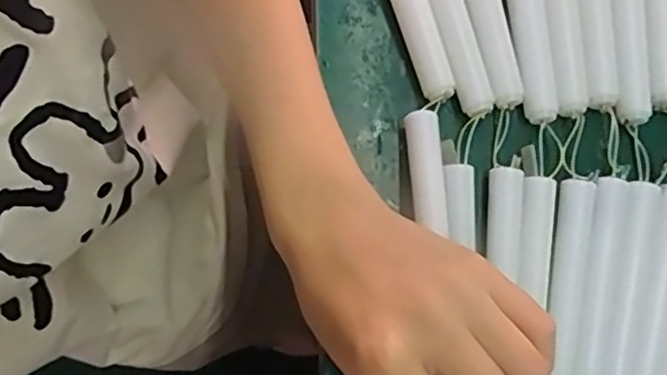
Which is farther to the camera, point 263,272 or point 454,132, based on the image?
point 263,272

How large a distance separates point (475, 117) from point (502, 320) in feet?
0.445

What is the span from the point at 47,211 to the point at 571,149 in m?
0.271

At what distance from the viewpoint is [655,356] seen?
323 mm

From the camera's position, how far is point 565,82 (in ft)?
1.149

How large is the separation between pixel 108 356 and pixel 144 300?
5.4cm

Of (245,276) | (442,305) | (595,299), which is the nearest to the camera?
(442,305)

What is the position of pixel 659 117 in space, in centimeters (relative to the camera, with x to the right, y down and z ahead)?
(18.0, -3.9, 36.4)

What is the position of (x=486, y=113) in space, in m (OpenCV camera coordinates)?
(0.080, -0.039, 0.344)

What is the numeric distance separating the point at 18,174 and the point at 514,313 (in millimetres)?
216

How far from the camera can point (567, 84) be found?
13.80 inches

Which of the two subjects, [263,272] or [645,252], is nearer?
[645,252]

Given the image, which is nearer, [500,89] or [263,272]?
[500,89]

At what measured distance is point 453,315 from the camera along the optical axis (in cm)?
23.3

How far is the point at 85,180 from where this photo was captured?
13.46 inches

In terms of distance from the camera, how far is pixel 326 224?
0.901 feet

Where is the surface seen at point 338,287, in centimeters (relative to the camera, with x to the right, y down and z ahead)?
(0.2, 3.9, 25.4)

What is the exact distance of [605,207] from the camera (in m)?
0.338

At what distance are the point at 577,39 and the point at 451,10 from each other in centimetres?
7.1

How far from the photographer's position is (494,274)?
0.839 ft

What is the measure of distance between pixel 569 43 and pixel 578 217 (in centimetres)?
9.6

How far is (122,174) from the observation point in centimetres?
37.6

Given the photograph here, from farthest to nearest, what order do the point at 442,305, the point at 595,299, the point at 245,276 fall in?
the point at 245,276 > the point at 595,299 > the point at 442,305
